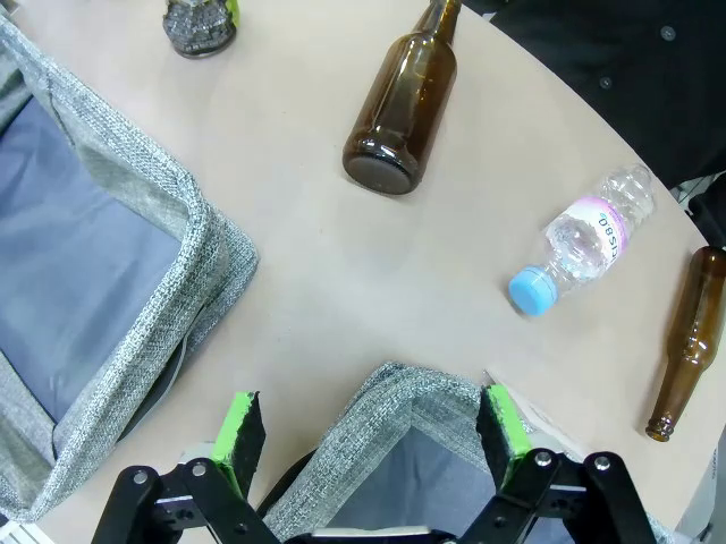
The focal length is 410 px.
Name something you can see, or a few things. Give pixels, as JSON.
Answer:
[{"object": "clear plastic bottle", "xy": [582, 238]}]

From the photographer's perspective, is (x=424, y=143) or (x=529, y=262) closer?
(x=424, y=143)

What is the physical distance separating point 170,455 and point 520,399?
24.7 centimetres

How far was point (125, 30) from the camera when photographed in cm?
27.3

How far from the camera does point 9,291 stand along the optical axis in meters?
0.226

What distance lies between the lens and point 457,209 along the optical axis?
0.289 metres

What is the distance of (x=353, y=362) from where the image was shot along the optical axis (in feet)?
0.863

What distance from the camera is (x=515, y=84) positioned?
12.49 inches

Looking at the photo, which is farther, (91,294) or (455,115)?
(455,115)

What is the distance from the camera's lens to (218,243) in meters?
0.181

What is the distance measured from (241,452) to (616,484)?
100 mm

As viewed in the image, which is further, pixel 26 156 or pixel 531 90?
pixel 531 90

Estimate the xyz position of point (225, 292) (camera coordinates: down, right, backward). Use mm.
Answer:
(9, -87, -250)

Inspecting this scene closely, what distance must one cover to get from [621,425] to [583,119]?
27.8 centimetres

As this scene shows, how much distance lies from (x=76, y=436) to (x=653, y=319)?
42.8cm

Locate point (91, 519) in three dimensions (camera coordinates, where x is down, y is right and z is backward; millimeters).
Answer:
(178, -201, -217)

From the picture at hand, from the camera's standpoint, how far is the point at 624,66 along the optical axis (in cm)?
30.5

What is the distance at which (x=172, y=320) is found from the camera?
0.171 metres
